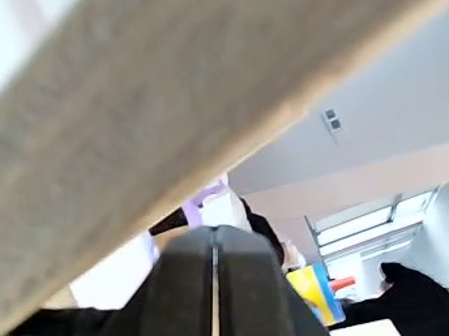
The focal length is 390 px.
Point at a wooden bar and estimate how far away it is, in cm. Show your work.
Position in the image: (172, 77)
Edge pixels: (42, 44), (170, 208)
Apparent span = √((170 - 42)² + (208 - 44)²) = 208 px
Real span ≈ 3.0 cm
Depth = focal length · real span / apparent span = 390 · 3.0 / 208 = 5.6 cm
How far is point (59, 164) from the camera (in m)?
0.060
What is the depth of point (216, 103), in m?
0.056
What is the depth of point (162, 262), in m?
0.079
